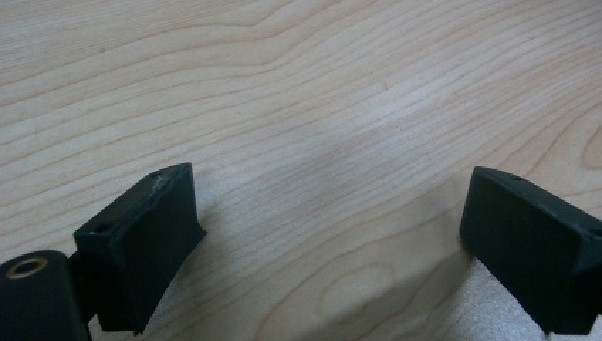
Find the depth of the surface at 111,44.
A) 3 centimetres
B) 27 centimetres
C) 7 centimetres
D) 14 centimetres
D)
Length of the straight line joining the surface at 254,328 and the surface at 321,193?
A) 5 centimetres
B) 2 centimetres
A)
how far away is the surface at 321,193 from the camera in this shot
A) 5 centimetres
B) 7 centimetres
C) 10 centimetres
C)
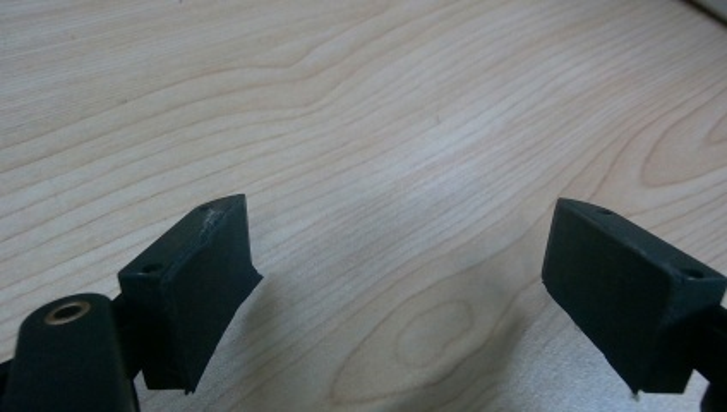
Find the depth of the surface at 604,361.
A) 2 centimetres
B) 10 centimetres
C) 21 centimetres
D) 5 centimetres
B)
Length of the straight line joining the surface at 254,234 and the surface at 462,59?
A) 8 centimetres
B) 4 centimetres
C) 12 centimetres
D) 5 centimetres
C)
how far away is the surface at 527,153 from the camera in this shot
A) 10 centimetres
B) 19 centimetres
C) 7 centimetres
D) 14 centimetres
D)
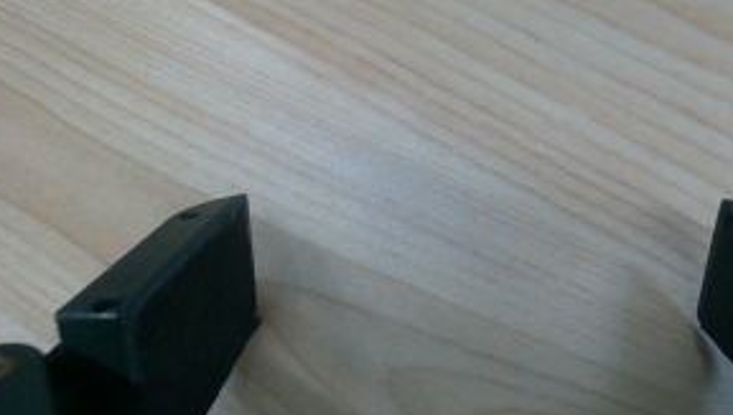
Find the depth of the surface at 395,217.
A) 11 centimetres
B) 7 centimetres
A)
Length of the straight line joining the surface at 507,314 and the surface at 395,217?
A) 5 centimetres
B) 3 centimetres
B)
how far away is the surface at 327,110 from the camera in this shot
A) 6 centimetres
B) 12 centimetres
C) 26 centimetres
B)
